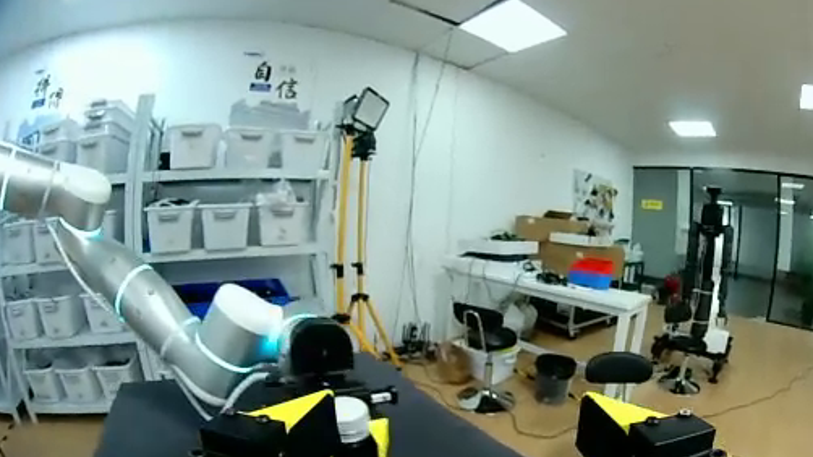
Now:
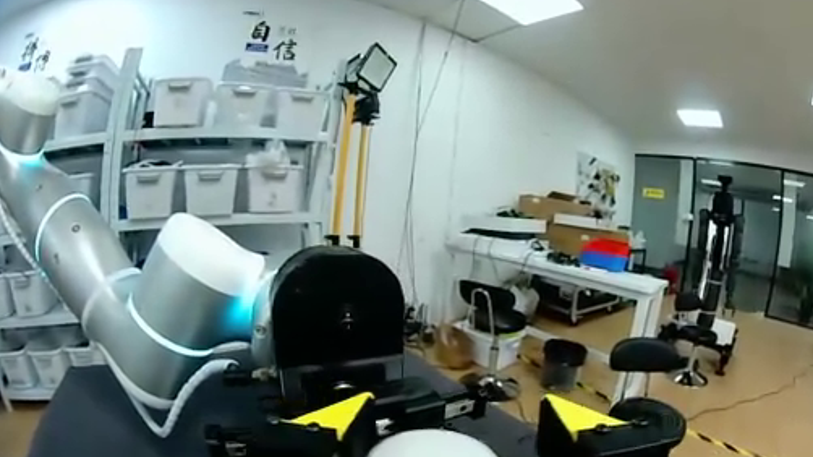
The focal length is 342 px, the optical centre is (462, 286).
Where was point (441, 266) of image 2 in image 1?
[441, 288]
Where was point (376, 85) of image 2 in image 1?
[371, 124]
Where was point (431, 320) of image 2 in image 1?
[434, 338]
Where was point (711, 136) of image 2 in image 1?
[706, 145]
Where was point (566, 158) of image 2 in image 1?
[561, 176]
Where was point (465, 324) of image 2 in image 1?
[462, 342]
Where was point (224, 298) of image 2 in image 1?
[259, 337]
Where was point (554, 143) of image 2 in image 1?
[549, 163]
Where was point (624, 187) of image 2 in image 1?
[622, 200]
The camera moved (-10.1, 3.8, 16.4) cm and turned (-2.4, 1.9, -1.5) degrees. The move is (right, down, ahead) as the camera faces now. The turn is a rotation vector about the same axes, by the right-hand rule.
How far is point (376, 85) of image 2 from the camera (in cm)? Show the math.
Same point in image 1: (371, 124)
Lens distortion: too large to triangulate
Depth ≈ 150.4 cm
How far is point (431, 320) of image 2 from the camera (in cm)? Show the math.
Same point in image 1: (434, 338)
Lens distortion: small
Corrected for the turn = (434, 338) rotated by (2.4, -1.9, 1.5) degrees = (422, 323)
Shift in x = 422 - 431 = -9 px, too small to triangulate
Depth ≈ 281.5 cm
